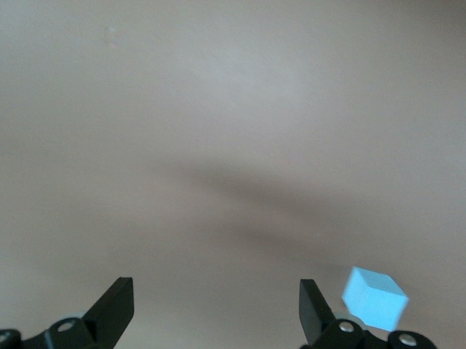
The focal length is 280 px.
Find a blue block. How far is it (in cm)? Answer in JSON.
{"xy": [374, 298], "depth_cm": 41.8}
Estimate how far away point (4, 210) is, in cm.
48.1
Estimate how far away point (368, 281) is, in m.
0.433
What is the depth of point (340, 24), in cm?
39.0
